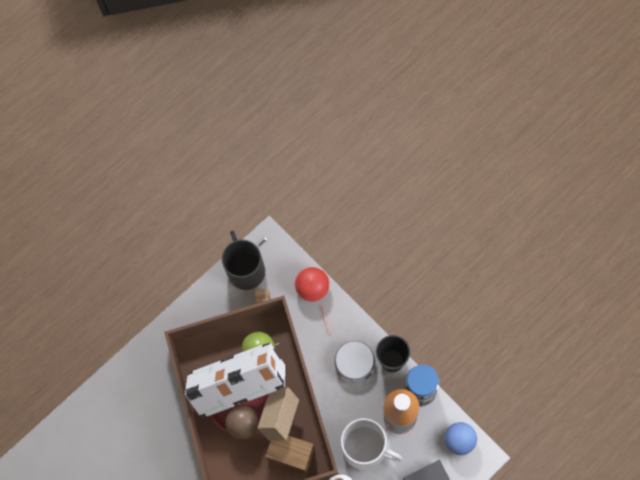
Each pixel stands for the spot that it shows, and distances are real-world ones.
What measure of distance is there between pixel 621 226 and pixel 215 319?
1.413 metres

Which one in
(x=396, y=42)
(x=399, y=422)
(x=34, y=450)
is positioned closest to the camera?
(x=399, y=422)

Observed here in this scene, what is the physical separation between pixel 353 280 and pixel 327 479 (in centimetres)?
100.9

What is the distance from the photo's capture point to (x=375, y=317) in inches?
132.86

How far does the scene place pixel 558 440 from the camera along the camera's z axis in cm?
325.5

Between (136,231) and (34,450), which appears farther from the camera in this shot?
(136,231)

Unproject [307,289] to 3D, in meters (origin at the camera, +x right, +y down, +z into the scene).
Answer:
(-0.026, 0.103, 2.535)

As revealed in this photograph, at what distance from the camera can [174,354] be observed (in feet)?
8.272

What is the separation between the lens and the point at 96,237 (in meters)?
3.477

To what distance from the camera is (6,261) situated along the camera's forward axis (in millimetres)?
3468

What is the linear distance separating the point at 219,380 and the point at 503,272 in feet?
4.040

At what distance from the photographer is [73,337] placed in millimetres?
3394

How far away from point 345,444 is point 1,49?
6.027 feet

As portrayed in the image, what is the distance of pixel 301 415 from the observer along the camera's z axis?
99.22 inches

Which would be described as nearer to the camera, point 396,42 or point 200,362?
point 200,362

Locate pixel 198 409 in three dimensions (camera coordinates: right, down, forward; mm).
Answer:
(-245, 341, 2447)

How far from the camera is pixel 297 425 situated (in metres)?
2.514

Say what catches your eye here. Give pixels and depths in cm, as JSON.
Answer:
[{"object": "jar", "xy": [422, 384], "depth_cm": 240.3}, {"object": "box", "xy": [278, 414], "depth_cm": 240.4}]
